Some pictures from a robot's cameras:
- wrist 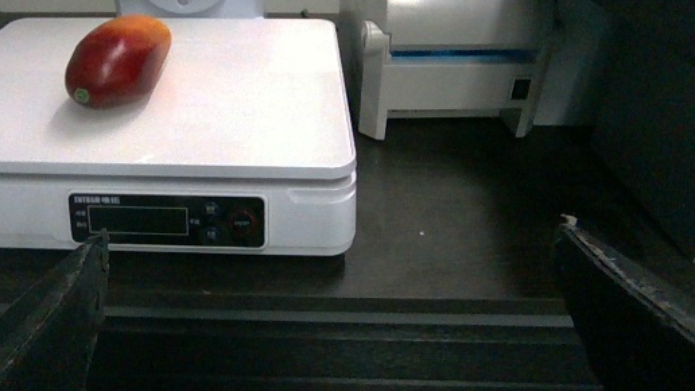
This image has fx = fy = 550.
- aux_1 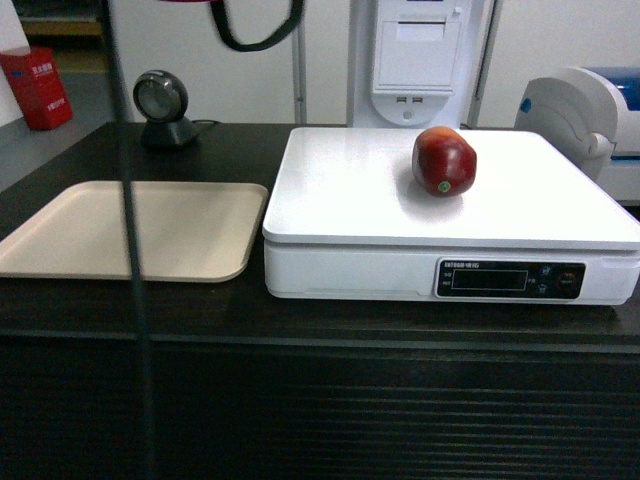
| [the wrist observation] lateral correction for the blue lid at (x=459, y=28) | Right: 6.0 inches. |
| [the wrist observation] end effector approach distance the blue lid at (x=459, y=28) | 15.3 inches. |
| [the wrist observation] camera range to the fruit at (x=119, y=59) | 15.2 inches. |
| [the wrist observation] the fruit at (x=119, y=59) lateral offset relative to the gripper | Left: 4.8 inches. |
